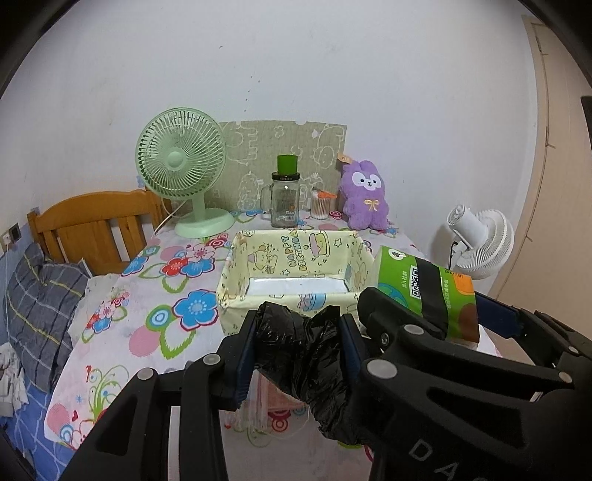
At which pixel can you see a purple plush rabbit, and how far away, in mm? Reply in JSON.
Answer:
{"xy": [365, 198], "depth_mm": 592}

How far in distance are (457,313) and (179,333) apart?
0.33 meters

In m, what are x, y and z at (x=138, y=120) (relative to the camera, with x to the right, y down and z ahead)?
(-0.512, -0.444, 0.490)

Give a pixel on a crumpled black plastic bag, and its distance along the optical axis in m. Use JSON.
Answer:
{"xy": [307, 355], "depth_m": 0.096}

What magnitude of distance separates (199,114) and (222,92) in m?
0.23

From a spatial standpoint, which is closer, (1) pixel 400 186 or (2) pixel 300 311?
(2) pixel 300 311

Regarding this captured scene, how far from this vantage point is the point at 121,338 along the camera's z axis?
25.9cm

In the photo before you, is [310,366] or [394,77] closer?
[310,366]

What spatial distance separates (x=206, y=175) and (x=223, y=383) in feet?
1.56

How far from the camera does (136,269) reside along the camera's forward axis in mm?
411

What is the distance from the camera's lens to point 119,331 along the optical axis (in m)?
0.27

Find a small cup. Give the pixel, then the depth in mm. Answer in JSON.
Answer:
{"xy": [321, 205], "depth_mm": 643}

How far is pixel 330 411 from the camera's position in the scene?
8.2cm

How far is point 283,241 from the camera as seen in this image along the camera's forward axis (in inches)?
14.07

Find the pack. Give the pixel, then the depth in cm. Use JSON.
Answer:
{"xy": [426, 292], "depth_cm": 11.2}

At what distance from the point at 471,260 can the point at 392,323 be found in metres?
0.81

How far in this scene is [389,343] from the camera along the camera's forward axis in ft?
0.25

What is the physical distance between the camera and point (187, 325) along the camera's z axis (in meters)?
0.30

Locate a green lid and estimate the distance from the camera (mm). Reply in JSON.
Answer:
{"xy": [287, 164], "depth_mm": 526}

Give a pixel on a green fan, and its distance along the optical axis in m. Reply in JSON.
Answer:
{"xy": [181, 170], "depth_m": 0.410}

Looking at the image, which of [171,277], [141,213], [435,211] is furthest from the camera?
[435,211]

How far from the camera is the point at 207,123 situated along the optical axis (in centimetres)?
38.2

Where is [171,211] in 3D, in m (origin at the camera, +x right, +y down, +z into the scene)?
(-0.423, -0.156, 0.663)
